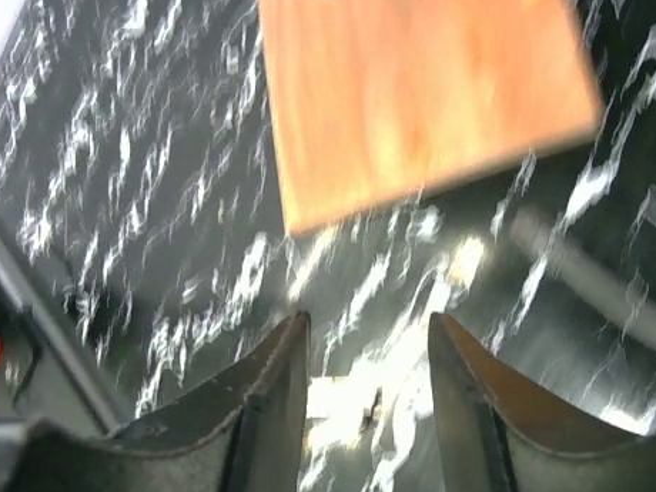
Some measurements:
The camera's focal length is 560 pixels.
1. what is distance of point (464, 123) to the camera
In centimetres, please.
roughly 34.1 cm
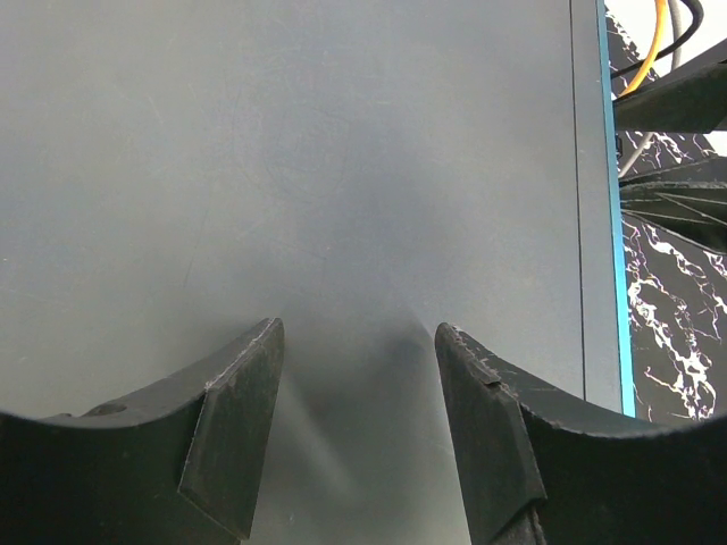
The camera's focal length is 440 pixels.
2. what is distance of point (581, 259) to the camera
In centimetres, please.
roughly 18.4 cm
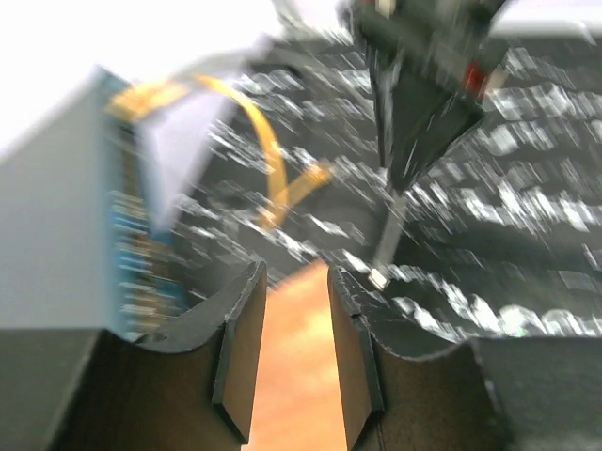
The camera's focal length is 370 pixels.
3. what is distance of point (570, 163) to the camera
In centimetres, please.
roughly 41.6 cm
